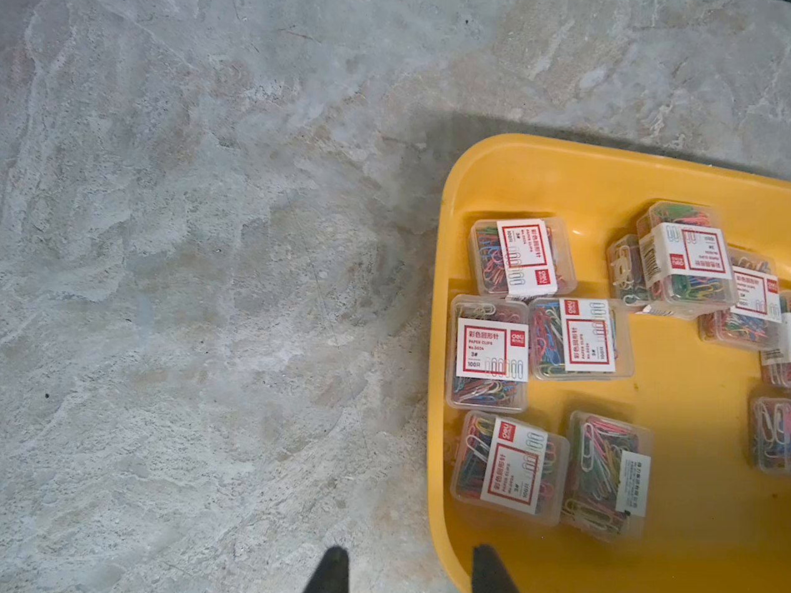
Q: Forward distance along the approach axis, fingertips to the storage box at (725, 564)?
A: 123 millimeters
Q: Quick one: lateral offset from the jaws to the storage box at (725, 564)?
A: 215 millimeters right
